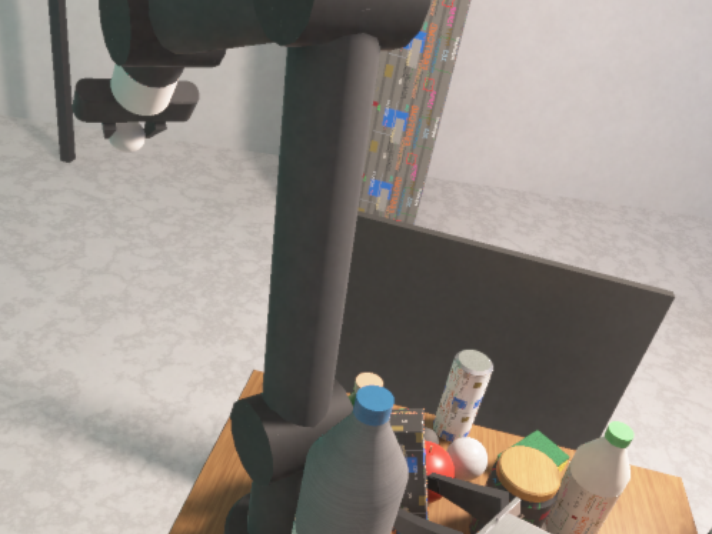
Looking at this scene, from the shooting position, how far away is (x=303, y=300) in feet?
1.792

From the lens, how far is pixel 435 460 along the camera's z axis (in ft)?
2.609

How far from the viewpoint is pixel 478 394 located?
0.879 meters

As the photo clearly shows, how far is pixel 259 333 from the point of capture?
2.294 metres

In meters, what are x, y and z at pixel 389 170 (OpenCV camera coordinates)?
(0.138, -0.382, 2.698)

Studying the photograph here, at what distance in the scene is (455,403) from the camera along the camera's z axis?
888 millimetres

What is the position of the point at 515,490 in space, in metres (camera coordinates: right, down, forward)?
(0.176, 0.248, 0.711)

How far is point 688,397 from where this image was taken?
2399 mm

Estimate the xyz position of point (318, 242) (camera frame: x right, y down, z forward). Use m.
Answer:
(-0.029, -0.019, 0.522)

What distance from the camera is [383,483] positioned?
1.721 feet

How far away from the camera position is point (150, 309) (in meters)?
2.308

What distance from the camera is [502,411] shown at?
1.370 metres
